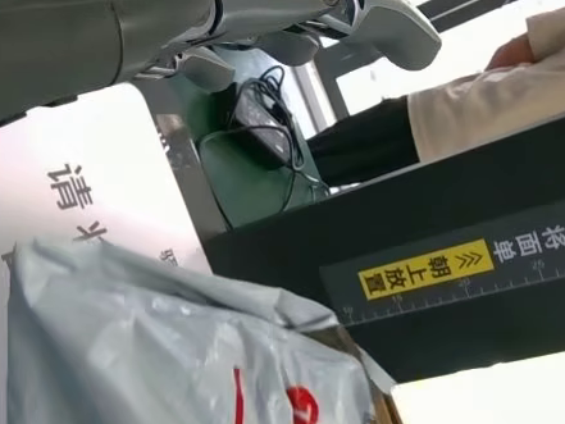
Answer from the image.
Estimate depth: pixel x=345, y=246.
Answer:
about 16 inches
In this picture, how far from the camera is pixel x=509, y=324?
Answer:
about 14 inches
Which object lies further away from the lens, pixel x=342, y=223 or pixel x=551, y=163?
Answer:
pixel x=342, y=223
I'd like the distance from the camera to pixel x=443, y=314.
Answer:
about 15 inches
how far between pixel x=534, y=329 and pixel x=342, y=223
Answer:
about 6 inches
